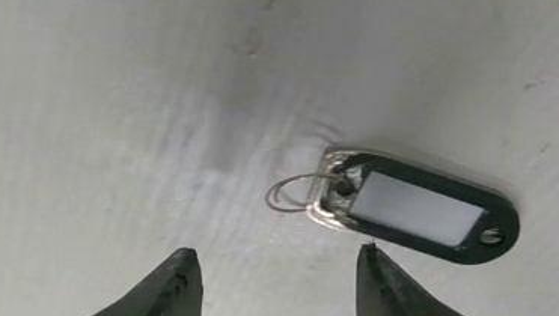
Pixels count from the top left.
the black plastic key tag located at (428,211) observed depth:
159mm
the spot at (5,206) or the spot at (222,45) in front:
the spot at (222,45)
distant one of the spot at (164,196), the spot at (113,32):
the spot at (164,196)
